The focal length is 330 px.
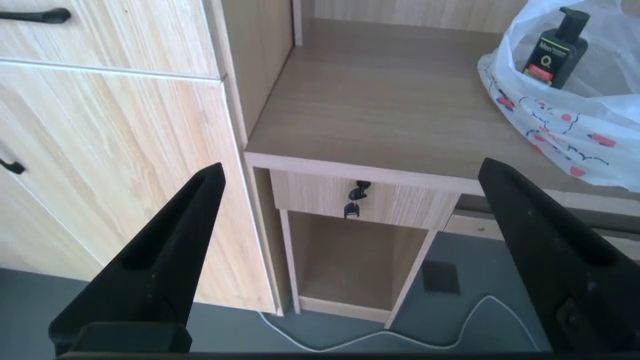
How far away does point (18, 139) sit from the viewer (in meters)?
0.54

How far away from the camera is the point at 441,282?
1.11 meters

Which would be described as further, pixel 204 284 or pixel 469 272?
pixel 469 272

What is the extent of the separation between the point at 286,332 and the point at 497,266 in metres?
0.76

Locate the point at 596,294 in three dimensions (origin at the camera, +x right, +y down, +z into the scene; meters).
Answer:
(0.063, 0.023, 0.074)

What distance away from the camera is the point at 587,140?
42.1cm

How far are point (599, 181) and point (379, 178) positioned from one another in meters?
0.29

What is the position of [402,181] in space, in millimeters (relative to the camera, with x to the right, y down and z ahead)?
(120, -12, 467)

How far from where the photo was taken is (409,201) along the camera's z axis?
522 mm

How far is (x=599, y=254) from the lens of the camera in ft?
0.27

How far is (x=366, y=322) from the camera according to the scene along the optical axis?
3.367 ft

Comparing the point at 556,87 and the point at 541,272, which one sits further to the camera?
the point at 556,87

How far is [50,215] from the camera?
2.369ft

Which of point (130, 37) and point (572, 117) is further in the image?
point (572, 117)

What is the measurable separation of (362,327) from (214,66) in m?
0.89

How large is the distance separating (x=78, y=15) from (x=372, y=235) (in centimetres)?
89.3

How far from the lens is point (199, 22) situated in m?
0.34
